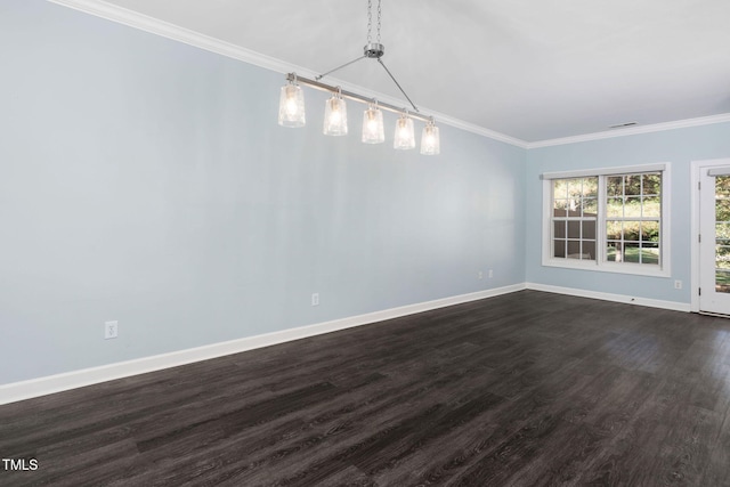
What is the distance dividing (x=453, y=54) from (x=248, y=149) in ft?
6.58

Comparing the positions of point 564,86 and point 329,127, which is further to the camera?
point 564,86

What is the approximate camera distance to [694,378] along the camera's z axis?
288cm

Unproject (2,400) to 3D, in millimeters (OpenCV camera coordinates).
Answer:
(-2305, 1002, 2344)

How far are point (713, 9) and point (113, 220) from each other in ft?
14.7

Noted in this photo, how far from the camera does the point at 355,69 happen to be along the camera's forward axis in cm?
359

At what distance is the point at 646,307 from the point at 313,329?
16.0 ft

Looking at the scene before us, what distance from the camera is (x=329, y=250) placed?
3.92 meters

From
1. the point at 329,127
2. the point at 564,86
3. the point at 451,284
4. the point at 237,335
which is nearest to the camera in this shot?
the point at 329,127

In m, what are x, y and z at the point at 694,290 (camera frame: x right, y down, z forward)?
(4.53, 0.64, 5.07)

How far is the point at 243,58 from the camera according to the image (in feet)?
10.8

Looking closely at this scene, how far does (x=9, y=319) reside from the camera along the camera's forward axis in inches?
93.1

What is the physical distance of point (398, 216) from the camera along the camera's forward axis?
4.62 m

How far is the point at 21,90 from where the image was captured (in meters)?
2.38

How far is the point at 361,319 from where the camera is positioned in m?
4.25

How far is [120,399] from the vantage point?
2.43 m

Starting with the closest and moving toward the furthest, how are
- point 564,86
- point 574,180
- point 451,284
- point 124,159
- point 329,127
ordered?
point 329,127, point 124,159, point 564,86, point 451,284, point 574,180

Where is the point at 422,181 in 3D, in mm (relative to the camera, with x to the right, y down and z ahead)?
(769, -823, 4918)

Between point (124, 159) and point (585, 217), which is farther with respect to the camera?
point (585, 217)

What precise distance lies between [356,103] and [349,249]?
1610 millimetres

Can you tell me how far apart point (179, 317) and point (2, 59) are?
204cm

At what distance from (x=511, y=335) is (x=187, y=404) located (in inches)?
122

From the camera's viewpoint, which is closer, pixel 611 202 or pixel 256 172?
pixel 256 172
